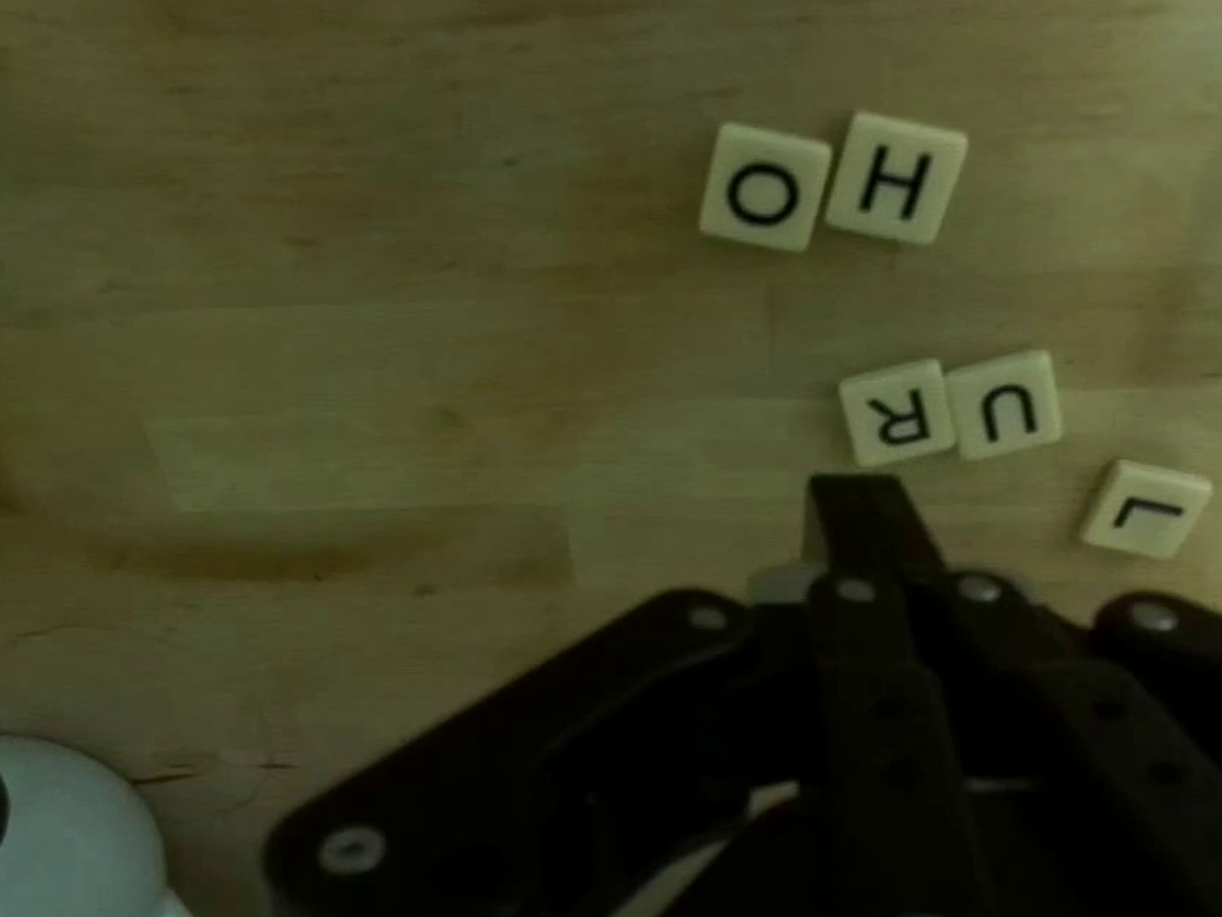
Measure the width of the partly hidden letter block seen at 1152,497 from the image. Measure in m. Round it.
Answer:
0.02 metres
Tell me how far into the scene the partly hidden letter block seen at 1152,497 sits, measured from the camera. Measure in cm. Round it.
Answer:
20 centimetres
